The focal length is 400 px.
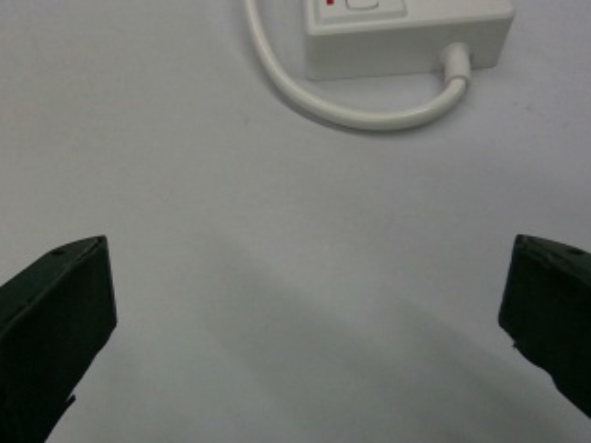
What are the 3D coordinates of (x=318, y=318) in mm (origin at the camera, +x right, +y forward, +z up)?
(7, 129, -31)

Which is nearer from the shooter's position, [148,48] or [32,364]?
[32,364]

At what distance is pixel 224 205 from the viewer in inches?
6.09

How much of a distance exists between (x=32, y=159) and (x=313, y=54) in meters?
0.136

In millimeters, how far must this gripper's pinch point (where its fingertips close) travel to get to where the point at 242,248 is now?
38

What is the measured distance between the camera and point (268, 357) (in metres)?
0.123

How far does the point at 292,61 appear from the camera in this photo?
20.1 cm

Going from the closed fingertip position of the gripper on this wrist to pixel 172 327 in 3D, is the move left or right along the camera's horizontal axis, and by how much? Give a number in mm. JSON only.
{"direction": "left", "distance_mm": 42}

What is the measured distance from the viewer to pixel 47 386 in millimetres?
64

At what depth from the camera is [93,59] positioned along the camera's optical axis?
8.39 inches

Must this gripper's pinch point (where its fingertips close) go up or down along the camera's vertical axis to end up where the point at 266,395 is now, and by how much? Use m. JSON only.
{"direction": "down", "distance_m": 0.045}

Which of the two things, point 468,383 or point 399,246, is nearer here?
point 468,383

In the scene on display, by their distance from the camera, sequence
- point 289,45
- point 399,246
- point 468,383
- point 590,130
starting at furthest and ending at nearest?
point 289,45, point 590,130, point 399,246, point 468,383

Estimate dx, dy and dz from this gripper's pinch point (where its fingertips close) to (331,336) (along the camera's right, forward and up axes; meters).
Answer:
(0.010, 0.013, -0.029)

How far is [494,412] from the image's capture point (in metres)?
0.113

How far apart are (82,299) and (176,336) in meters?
0.057

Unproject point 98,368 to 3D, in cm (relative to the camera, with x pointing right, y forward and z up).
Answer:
(-6.2, 12.3, -4.7)

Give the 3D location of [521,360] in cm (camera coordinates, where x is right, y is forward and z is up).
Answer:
(6.5, 12.0, -4.0)

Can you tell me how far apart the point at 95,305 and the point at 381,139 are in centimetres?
12.9

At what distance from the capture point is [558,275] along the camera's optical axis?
3.03 inches

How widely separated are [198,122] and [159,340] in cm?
10.0

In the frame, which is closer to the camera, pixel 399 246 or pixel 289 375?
pixel 289 375

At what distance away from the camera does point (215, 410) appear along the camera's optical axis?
0.378 ft

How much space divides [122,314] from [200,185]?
0.190ft

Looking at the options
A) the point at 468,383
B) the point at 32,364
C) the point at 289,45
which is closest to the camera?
the point at 32,364

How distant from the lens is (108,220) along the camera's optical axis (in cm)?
15.4

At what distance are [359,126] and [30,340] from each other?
14.1 centimetres
